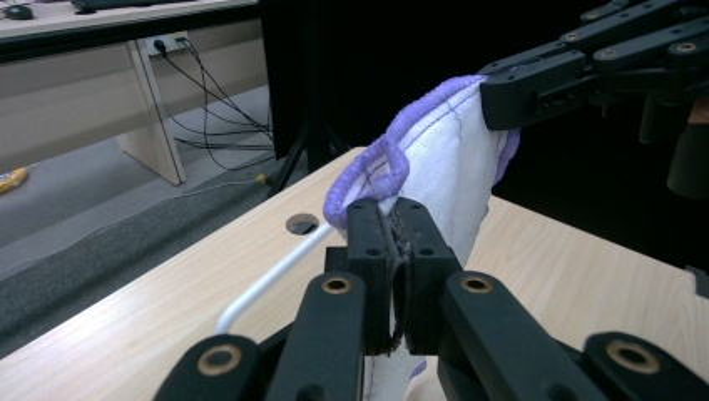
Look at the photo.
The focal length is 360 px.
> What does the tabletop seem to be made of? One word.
Wood
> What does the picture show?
Two black robot grippers hold a white cloth item with purple edging above a light wooden table.
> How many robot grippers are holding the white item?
Two grippers
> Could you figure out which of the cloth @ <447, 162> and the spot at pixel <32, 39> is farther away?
the spot at pixel <32, 39>
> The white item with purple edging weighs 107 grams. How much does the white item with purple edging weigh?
107 grams
